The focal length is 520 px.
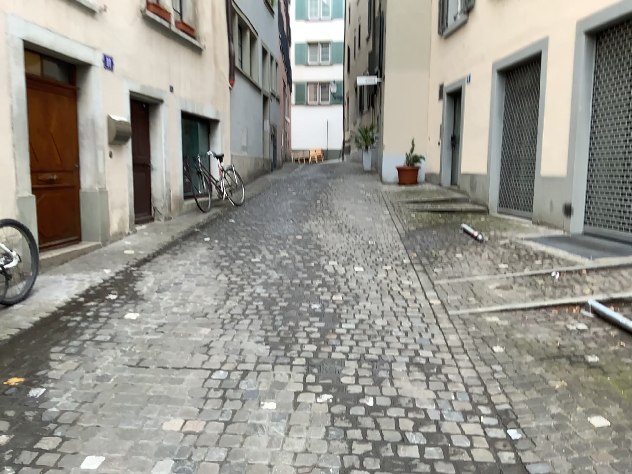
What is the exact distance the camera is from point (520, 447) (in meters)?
2.37

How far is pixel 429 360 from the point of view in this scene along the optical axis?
10.6ft

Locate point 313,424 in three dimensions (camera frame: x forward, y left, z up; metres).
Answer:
(2.53, -0.01, -0.91)

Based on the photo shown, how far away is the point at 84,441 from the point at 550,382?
2.42m

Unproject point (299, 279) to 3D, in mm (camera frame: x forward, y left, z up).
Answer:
(4871, 112, -388)

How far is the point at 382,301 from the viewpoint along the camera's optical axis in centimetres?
430

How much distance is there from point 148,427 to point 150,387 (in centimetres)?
38

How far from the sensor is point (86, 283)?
4.62 metres

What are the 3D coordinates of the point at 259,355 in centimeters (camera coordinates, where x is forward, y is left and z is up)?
(326, 32, -74)

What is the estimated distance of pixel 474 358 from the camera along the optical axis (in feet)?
10.7

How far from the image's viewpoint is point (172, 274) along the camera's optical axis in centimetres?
499

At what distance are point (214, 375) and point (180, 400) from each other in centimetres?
30

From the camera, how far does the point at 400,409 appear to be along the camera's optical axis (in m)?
2.67

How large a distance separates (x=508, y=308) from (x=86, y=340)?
3.07 m

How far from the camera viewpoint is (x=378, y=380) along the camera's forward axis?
2.97m

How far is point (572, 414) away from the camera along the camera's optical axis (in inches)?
102

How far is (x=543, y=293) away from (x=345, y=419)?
8.19 feet

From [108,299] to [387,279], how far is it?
96.6 inches
